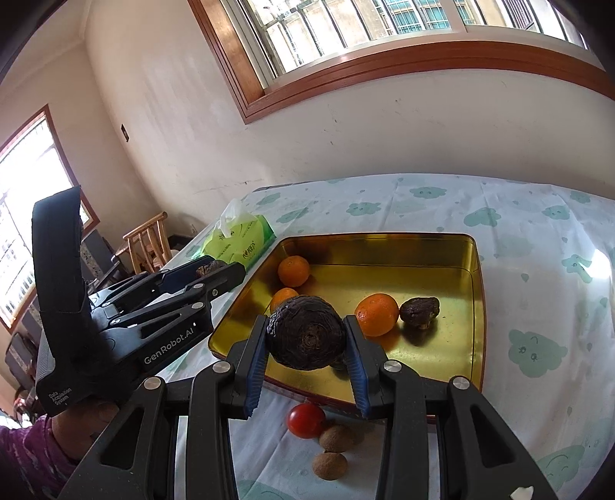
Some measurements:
<question>between point 366,255 and point 314,336 which is further from camera</question>
<answer>The farther one is point 366,255.</answer>
<question>between point 482,195 and point 208,147 which is further from camera</question>
<answer>The farther one is point 208,147.</answer>
<question>between point 194,157 and point 418,321 which is further from camera</question>
<answer>The farther one is point 194,157.</answer>
<question>If I'm looking through this camera, how far away is point 327,344 (cm)?</question>
<answer>Somewhere near 10.4 cm.</answer>
<question>Measure how far point 482,195 and point 327,344 are from each other. (Unit: cm)</question>
<answer>Best guess: 38.1 cm.</answer>
